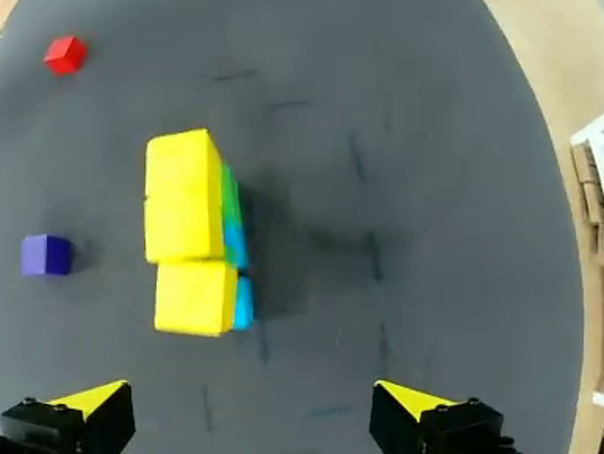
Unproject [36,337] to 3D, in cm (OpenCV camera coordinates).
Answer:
(-22.8, 8.9, 20.6)

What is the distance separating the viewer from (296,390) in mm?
206

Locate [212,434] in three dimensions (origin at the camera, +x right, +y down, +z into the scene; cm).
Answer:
(-6.2, 14.8, 19.7)

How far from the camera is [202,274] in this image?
13.5 cm

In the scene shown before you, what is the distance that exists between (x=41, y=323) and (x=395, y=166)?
31.8cm

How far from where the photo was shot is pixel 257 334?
214 millimetres

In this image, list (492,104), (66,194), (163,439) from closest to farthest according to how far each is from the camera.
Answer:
(163,439)
(66,194)
(492,104)

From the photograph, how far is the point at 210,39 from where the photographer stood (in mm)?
266

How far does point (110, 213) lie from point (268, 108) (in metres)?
0.149

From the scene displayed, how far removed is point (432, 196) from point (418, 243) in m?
0.039

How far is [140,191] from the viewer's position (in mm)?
234

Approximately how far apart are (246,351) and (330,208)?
0.115 meters

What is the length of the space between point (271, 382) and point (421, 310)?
0.117 m

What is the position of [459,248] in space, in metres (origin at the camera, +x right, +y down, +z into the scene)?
(0.118, 0.013, 0.229)

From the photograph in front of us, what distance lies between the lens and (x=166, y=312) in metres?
0.131

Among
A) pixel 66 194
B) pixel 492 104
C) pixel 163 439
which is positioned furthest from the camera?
pixel 492 104

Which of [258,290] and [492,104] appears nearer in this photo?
[258,290]

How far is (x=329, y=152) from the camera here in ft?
0.794

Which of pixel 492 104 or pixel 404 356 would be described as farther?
pixel 492 104

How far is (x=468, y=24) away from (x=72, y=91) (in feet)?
1.377

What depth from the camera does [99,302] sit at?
0.215 meters

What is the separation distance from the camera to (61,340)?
0.207 m

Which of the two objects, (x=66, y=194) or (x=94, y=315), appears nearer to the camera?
(x=94, y=315)
